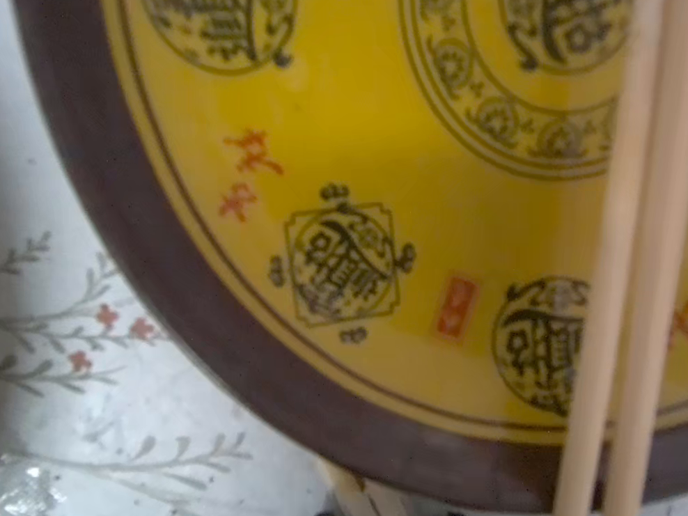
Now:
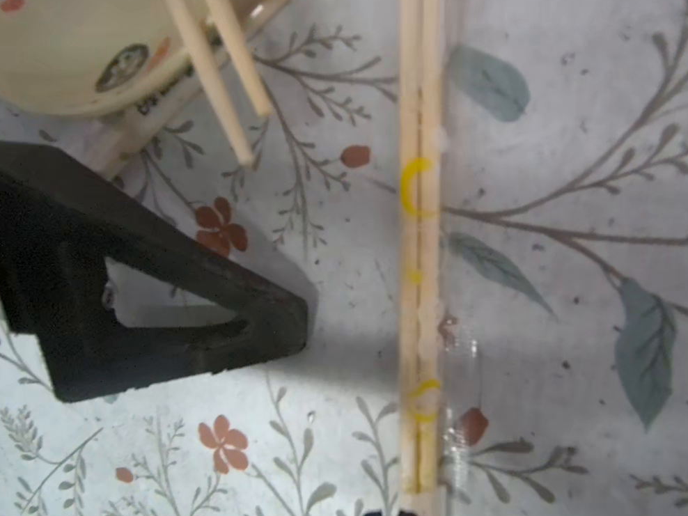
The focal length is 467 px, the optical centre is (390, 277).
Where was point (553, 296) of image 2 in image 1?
out of view
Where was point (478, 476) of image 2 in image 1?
out of view
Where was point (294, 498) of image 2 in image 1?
out of view
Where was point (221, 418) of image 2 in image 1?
out of view
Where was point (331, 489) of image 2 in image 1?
out of view
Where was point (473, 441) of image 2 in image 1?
out of view
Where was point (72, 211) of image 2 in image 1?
moved
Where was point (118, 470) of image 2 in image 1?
out of view
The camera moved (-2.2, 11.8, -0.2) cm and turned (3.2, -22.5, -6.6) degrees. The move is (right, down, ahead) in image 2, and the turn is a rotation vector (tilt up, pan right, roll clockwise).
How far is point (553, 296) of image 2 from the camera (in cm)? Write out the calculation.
Match in image 1: out of view, so can't triangulate
Depth by eye: about 10.8 cm
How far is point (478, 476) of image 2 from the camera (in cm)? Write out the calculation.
Match in image 1: out of view, so can't triangulate
Depth by eye: about 12.0 cm
